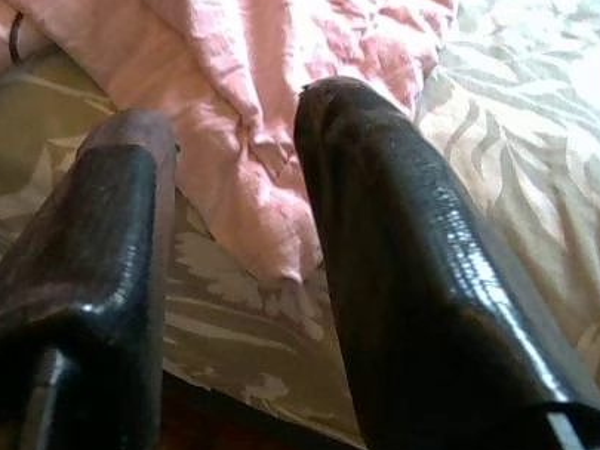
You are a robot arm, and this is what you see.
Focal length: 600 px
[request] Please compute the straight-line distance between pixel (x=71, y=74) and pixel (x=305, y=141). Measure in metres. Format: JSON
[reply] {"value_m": 0.285}
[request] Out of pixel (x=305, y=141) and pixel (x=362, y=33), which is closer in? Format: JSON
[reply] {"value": "pixel (x=305, y=141)"}
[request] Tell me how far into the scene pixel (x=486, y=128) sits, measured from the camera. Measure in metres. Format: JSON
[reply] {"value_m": 0.346}
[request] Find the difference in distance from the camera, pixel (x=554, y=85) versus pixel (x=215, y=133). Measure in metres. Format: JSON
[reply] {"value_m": 0.067}
